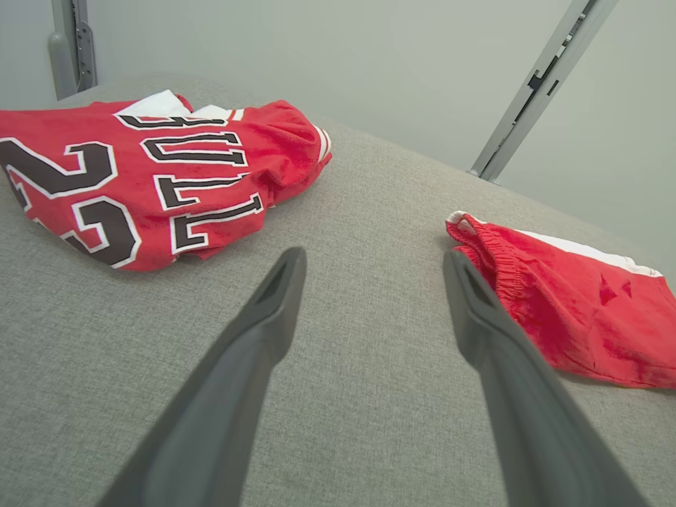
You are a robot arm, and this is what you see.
Tell me the distance from the viewpoint to the shorts at 581,310. A rough figure will do. Reply in plain English.
The z-distance from the camera to the shorts at 581,310 is 24 centimeters.

Please tell me the depth of point 67,305 as seen from the camera. A rough figure will do. Reply in plain English.
The range from the camera to point 67,305 is 19 centimeters.

Depth reading at point 391,129? A rough figure will do. Reply in plain English.
Along the camera's viewing axis, point 391,129 is 83 centimeters out.

Is point 460,24 further back in the scene than point 505,179? Reply YES or NO.
NO.

